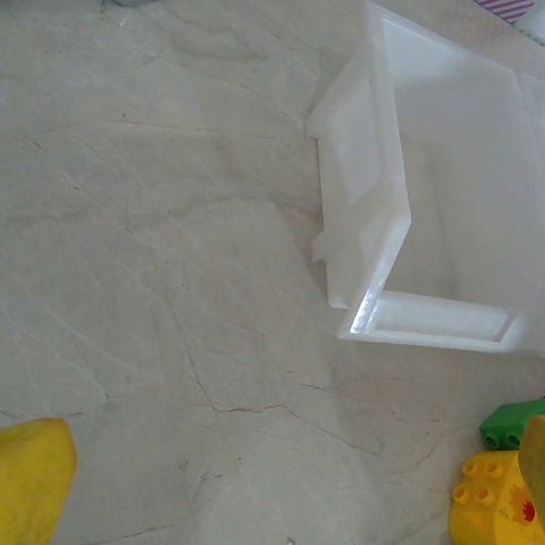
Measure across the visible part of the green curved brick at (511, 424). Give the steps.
Real size: about 4.2 cm
Opposite edges: (487, 448), (536, 400)
Size in pixels = sqrt((536 - 487)^2 + (448 - 400)^2) = 69 px
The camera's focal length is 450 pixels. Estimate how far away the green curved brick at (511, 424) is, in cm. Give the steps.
Distance from the camera = focal length * real size / size in pixels = 450 * 4.2 / 69 = 27.4 cm
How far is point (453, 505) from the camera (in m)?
0.241
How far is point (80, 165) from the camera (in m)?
0.221
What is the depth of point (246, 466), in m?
0.204
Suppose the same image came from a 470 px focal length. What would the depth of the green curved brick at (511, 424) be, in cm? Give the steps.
Distance from the camera = focal length * real size / size in pixels = 470 * 4.2 / 69 = 28.6 cm
